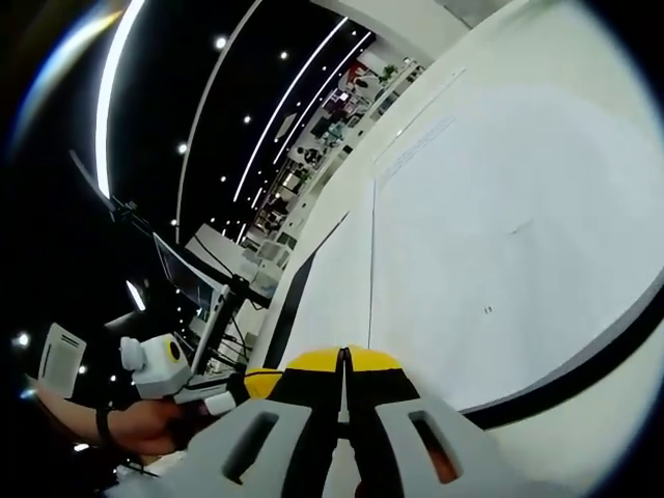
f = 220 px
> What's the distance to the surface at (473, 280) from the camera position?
The camera is 8.1 centimetres from the surface at (473, 280).
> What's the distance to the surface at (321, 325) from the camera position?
The camera is 20.7 centimetres from the surface at (321, 325).
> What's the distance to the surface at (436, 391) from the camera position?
The camera is 6.6 centimetres from the surface at (436, 391).
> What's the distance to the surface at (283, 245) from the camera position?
The camera is 319.6 centimetres from the surface at (283, 245).
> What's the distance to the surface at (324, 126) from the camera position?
The camera is 500.8 centimetres from the surface at (324, 126).
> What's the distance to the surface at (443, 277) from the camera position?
The camera is 9.9 centimetres from the surface at (443, 277).
